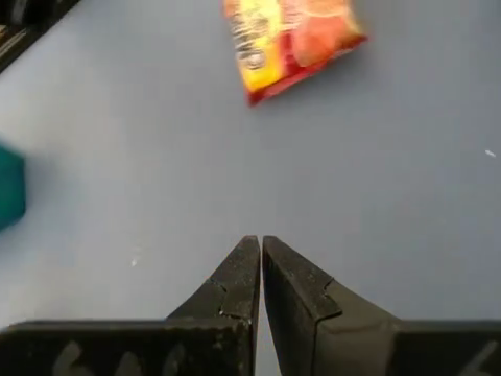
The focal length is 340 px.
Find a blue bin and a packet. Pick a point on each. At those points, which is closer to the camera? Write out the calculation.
Blue bin: at (0, 207), depth ≈ 42.4 cm
Packet: at (292, 34), depth ≈ 29.5 cm
Compare the depths: 29.5 < 42.4
Closer: packet
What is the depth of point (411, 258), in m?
0.24
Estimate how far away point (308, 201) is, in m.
0.28
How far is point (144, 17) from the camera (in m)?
0.46
